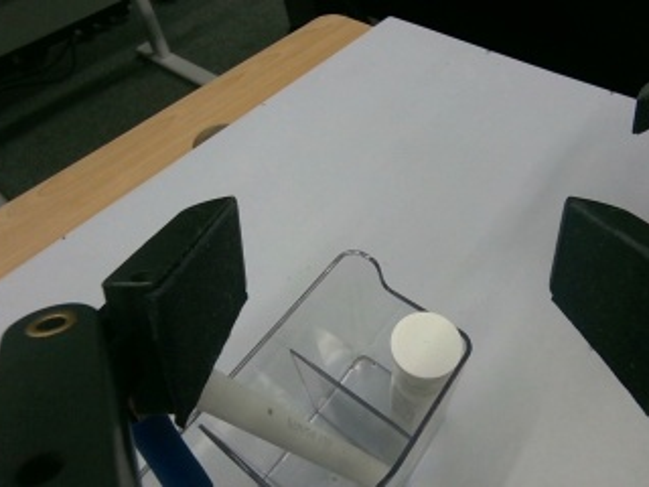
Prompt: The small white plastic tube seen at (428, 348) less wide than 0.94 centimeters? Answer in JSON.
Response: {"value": false}

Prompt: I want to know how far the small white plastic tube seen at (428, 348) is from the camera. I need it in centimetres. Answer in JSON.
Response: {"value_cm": 16.6}

